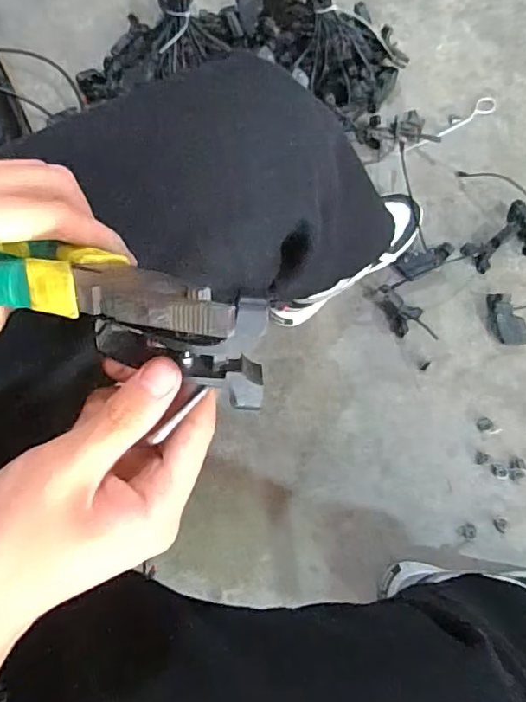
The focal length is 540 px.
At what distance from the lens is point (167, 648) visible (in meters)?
0.294

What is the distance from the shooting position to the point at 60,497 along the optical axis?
0.205 m

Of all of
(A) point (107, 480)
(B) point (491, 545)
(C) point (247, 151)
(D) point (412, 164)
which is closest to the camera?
(A) point (107, 480)

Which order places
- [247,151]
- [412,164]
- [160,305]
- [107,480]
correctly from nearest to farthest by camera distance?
[160,305]
[107,480]
[247,151]
[412,164]

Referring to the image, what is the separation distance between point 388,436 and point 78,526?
603 millimetres

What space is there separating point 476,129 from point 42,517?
2.872 feet

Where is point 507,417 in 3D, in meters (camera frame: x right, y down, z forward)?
(0.339, 0.092, 0.749)

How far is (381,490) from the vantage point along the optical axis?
737 millimetres

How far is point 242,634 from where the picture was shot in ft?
0.969

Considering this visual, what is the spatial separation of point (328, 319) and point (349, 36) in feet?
1.458

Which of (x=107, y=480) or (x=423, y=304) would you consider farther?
(x=423, y=304)

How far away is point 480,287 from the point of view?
793 millimetres

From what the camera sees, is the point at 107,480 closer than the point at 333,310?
Yes

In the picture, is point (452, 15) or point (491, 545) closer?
point (491, 545)

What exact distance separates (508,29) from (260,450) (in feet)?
2.730

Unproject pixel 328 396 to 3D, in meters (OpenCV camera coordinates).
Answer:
(0.093, 0.064, 0.770)

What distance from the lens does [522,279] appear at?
79.2cm

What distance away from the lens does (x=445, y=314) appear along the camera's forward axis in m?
0.787

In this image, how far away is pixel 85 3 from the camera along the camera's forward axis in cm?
94.4

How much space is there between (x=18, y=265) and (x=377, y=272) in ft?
2.130

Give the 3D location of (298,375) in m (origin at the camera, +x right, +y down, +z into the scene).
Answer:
(0.051, 0.034, 0.781)

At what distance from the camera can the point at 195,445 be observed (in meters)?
0.226

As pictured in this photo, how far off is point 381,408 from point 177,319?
23.72 inches
